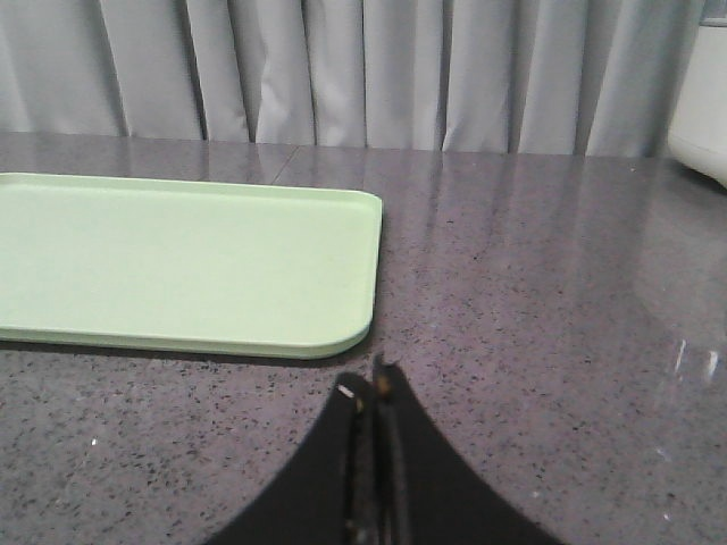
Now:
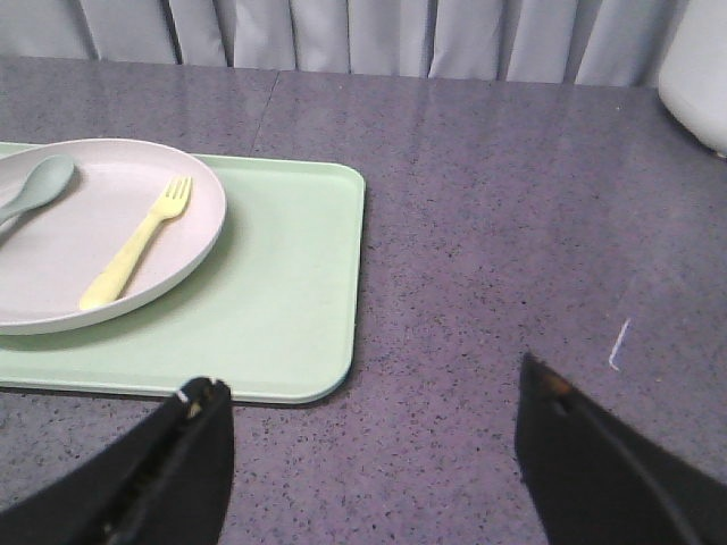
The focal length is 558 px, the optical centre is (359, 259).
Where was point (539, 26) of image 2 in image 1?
[545, 99]
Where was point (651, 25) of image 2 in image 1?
[654, 97]
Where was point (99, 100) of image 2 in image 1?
[124, 157]
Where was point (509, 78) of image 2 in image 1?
[520, 151]
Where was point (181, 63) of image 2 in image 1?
[206, 138]
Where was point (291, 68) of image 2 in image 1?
[310, 143]
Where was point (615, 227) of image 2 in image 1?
[648, 243]
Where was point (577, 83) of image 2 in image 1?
[588, 154]
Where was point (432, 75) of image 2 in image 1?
[445, 148]
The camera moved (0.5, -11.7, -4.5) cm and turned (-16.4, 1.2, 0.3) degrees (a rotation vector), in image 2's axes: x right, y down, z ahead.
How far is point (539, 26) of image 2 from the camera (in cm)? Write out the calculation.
Same point in image 1: (545, 99)
Lens distortion: small
Corrected for the turn = (545, 99) rotated by (16.4, -1.2, -0.3) degrees = (555, -94)
Parallax in y = -94 - 26 = -120 px
Pixels from centre = -94 - 259 = -353 px
Depth = (focal length * move down - pixels from centre * move ahead) / parallax = (558 * (-11.7) - (-353) * (-4.5)) / (-120) = (-6528.6 - 1588.5) / (-120) = -8117.1 / (-120) = 67.6 cm
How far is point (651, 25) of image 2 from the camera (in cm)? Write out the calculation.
Same point in image 1: (654, 97)
Lens distortion: small
Corrected for the turn = (654, 97) rotated by (16.4, -1.2, -0.3) degrees = (677, -96)
Parallax in y = -96 - 25 = -121 px
Pixels from centre = -96 - 259 = -355 px
Depth = (focal length * move down - pixels from centre * move ahead) / parallax = (558 * (-11.7) - (-355) * (-4.5)) / (-121) = (-6528.6 - 1597.5) / (-121) = -8126.1 / (-121) = 67.2 cm
